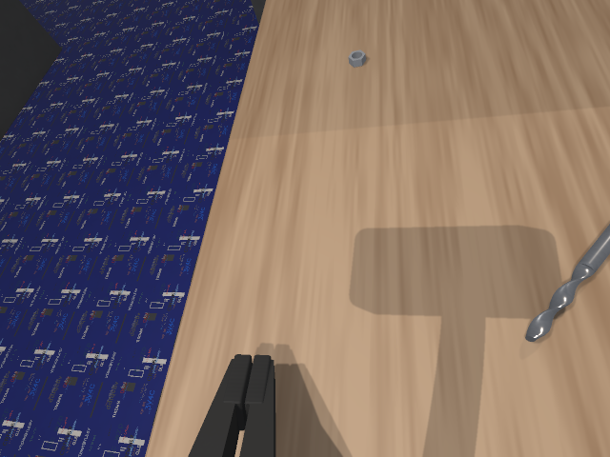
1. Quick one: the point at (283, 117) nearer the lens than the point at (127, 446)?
Yes
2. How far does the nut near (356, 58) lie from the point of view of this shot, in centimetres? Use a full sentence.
From the lens, the nut near (356, 58) is about 23 cm away.
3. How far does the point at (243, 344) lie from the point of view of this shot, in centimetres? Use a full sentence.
From where the picture was taken, the point at (243, 344) is about 15 cm away.
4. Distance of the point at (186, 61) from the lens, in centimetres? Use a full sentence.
The distance between the lens and the point at (186, 61) is 167 cm.
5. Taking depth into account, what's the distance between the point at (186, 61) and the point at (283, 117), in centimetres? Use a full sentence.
Between the point at (186, 61) and the point at (283, 117), the distance is 172 cm.
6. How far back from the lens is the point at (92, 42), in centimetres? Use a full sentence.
The scene depth at the point at (92, 42) is 198 cm.
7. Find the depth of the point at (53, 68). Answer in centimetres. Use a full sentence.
The point at (53, 68) appears at a camera distance of 193 cm.
